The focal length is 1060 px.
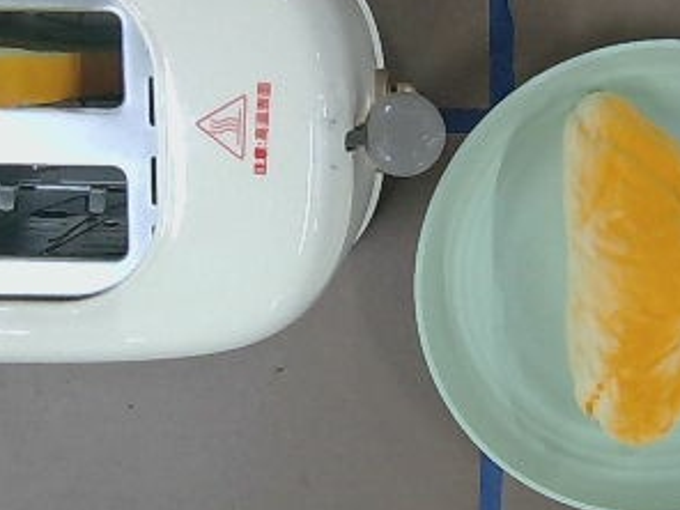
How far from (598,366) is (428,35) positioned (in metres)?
0.153

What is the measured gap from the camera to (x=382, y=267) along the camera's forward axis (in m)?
0.459

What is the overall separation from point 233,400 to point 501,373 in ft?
0.390

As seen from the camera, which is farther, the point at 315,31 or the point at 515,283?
the point at 515,283

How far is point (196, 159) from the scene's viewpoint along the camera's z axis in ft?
0.967

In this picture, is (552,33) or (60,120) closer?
(60,120)

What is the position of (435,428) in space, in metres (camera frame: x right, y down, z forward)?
(0.042, 0.077, 0.469)

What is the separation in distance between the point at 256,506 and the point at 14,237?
19.9cm

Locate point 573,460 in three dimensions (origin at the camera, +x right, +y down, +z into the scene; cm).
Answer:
(10.0, 8.9, 45.3)

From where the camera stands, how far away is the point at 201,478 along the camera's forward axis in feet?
1.587

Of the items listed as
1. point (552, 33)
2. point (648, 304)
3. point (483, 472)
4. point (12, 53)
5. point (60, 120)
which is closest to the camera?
point (12, 53)

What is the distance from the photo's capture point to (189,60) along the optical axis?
0.290 m

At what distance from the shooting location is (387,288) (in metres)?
0.460

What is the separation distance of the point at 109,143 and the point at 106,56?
3.1 cm

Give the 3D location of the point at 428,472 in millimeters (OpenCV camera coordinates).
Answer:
(39, 97, 473)

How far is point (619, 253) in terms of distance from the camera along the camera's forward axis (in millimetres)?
399

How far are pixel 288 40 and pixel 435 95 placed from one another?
0.538 ft

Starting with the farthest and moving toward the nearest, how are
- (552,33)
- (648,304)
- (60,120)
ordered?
(552,33) → (648,304) → (60,120)

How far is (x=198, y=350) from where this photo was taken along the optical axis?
1.017 feet

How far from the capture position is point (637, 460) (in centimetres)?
45.3

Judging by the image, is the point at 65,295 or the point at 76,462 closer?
the point at 65,295

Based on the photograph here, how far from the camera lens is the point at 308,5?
290mm

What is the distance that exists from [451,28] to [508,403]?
161 millimetres
